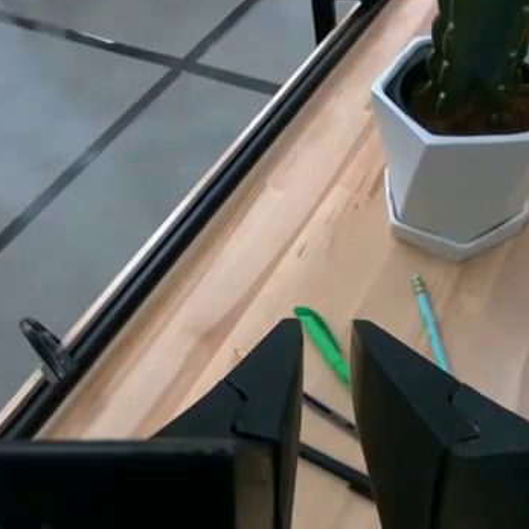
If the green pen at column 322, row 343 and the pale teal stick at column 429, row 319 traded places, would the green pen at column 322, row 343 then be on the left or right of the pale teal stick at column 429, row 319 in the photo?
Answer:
right
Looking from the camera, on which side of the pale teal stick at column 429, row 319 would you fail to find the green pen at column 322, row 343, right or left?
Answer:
right
